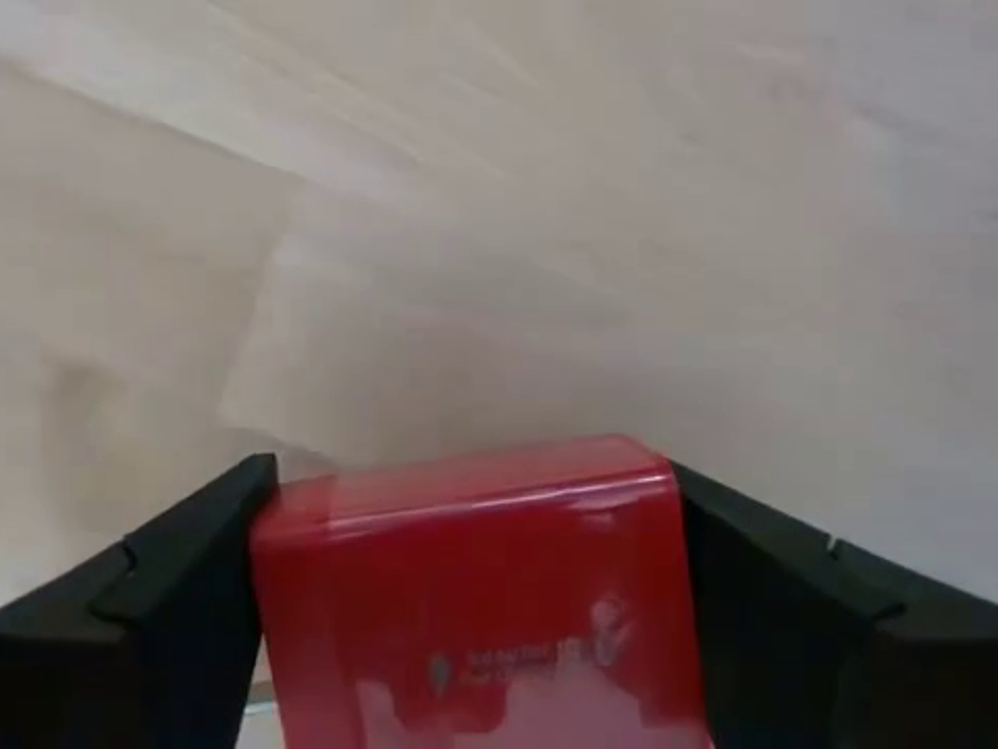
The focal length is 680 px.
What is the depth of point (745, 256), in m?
0.122
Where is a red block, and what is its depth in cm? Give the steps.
Pixel: (473, 579)
Edge pixels: (267, 637), (689, 588)
Apparent span = √((689 - 267)² + (637 - 588)²) = 425 px
True span ≈ 5.2 cm
Distance from the camera = focal length × true span / apparent span = 680 × 5.2 / 425 = 8.3 cm
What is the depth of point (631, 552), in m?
0.081
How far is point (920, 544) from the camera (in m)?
0.125
